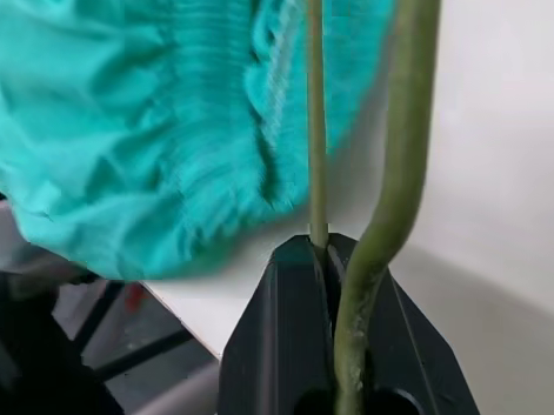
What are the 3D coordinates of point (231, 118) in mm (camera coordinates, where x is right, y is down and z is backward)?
(-12, -24, -126)

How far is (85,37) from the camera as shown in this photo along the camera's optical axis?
125mm

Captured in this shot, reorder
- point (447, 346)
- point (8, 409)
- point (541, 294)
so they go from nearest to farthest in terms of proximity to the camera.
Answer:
point (447, 346), point (541, 294), point (8, 409)

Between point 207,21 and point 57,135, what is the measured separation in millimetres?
56

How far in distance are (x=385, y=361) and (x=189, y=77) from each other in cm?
9.4

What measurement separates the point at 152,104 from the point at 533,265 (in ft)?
0.35

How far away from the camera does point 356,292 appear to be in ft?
0.21

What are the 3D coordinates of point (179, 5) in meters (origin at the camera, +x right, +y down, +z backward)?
(-0.026, -0.055, -0.125)

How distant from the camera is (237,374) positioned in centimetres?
6.0

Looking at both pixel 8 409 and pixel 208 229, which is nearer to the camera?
pixel 208 229

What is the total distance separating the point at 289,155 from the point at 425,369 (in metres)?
0.07

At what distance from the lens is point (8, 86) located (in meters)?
0.14

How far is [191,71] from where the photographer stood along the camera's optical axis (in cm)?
12.6

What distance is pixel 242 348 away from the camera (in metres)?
0.06

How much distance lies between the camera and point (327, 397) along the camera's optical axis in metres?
0.06

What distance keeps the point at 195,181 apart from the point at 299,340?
0.07m

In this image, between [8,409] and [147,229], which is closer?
[147,229]

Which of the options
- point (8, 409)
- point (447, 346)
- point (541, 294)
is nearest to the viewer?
point (447, 346)

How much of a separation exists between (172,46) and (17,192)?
73 mm

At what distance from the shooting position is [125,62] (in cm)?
12.6

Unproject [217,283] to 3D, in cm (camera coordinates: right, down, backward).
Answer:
(-1.9, 2.5, -14.9)

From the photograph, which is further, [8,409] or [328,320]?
[8,409]

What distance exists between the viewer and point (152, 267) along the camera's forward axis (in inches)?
5.41
